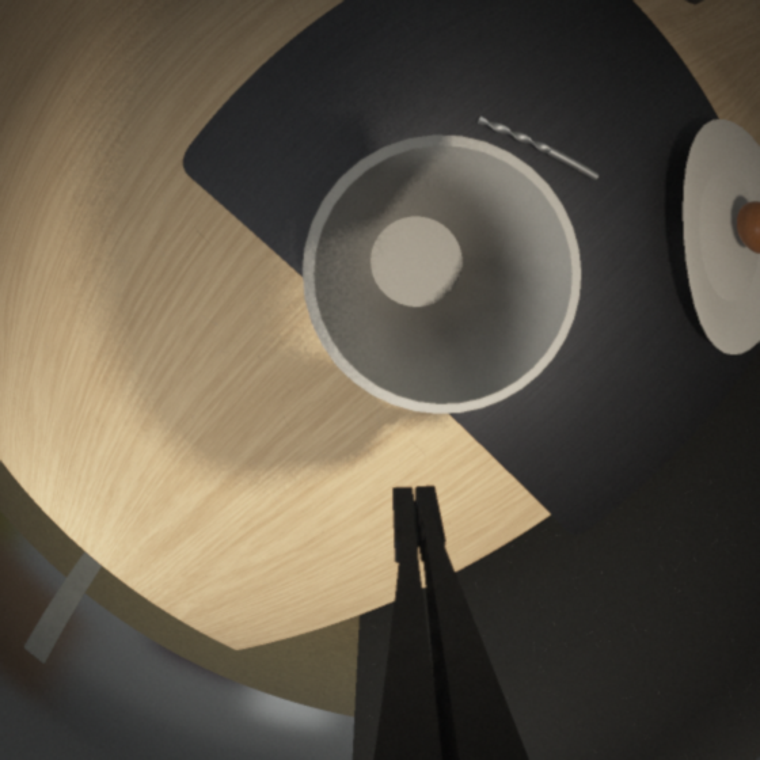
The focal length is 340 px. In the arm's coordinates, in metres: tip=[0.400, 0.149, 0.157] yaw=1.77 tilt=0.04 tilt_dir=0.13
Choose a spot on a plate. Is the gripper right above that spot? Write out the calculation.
Plate: at (717, 238)
Where the gripper would land: (403, 412)
Error right in the picture ≈ 0.247 m
Error up in the picture ≈ 0.131 m
Picture right, in the arm's axes = (cos(yaw), sin(yaw)) = (cos(1.77), sin(1.77)) = (-0.198, 0.980)
Picture up, in the arm's axes = (-sin(yaw), cos(yaw)) = (-0.980, -0.198)
Move = error right × picture right + error up × picture up = 0.247 × (-0.198, 0.980) + 0.131 × (-0.980, -0.198) = (-0.177, 0.216) m
Goal = tip + move = (0.400, 0.149) + (-0.177, 0.216) = (0.223, 0.365) m
Distance to move = √((-0.177)² + 0.216²) = 0.279 m
Lined up (within 0.02 m)? 0.279 ≥ 0.02, so no
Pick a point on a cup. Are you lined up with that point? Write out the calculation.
Cup: at (441, 274)
Where the gripper would land: (403, 412)
Error right in the picture ≈ 0.022 m
Error up in the picture ≈ 0.082 m
Picture right, in the arm's axes = (cos(yaw), sin(yaw)) = (cos(1.77), sin(1.77)) = (-0.198, 0.980)
Picture up, in the arm's axes = (-sin(yaw), cos(yaw)) = (-0.980, -0.198)
Move = error right × picture right + error up × picture up = 0.022 × (-0.198, 0.980) + 0.082 × (-0.980, -0.198) = (-0.085, 0.005) m
Goal = tip + move = (0.400, 0.149) + (-0.085, 0.005) = (0.315, 0.154) m
Distance to move = √((-0.085)² + 0.005²) = 0.085 m
Lined up (within 0.02 m)? 0.085 ≥ 0.02, so no
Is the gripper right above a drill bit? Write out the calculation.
Drill bit: at (542, 148)
Where the gripper would land: (403, 412)
Error right in the picture ≈ 0.081 m
Error up in the picture ≈ 0.158 m
Picture right, in the arm's axes = (cos(yaw), sin(yaw)) = (cos(1.77), sin(1.77)) = (-0.198, 0.980)
Picture up, in the arm's axes = (-sin(yaw), cos(yaw)) = (-0.980, -0.198)
Move = error right × picture right + error up × picture up = 0.081 × (-0.198, 0.980) + 0.158 × (-0.980, -0.198) = (-0.171, 0.048) m
Goal = tip + move = (0.400, 0.149) + (-0.171, 0.048) = (0.229, 0.197) m
Distance to move = √((-0.171)² + 0.048²) = 0.178 m
Lined up (within 0.02 m)? 0.178 ≥ 0.02, so no
